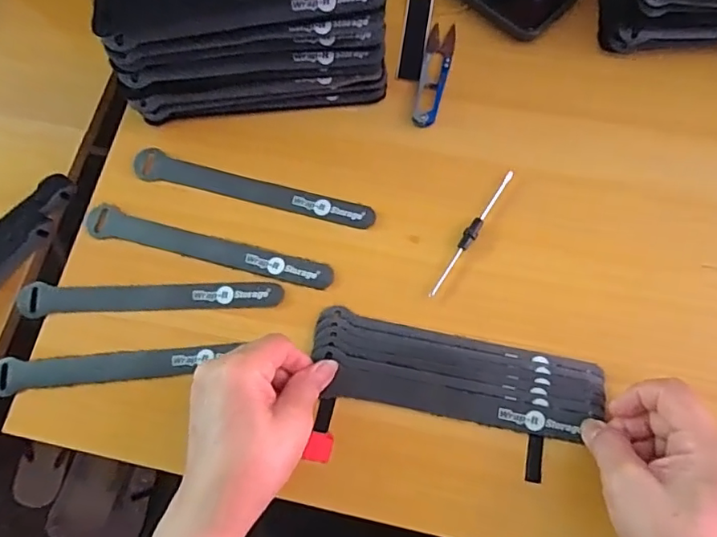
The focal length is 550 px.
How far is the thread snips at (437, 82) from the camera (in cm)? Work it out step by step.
Opposite edges: (451, 24), (429, 127)
Actual size ≈ 8.7 cm
Apparent size = √((451 - 429)² + (127 - 24)²) = 105 px
Depth = focal length · actual size / apparent size = 550 · 8.7 / 105 = 45.6 cm
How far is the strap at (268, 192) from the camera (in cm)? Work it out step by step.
Opposite edges: (133, 160), (375, 216)
Actual size ≈ 19.5 cm
Apparent size = √((375 - 133)² + (216 - 160)²) = 248 px
Depth = focal length · actual size / apparent size = 550 · 19.5 / 248 = 43.2 cm
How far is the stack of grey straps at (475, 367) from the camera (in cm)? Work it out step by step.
Opposite edges: (311, 346), (604, 413)
Actual size ≈ 20.9 cm
Apparent size = √((604 - 311)² + (413 - 346)²) = 301 px
Depth = focal length · actual size / apparent size = 550 · 20.9 / 301 = 38.2 cm
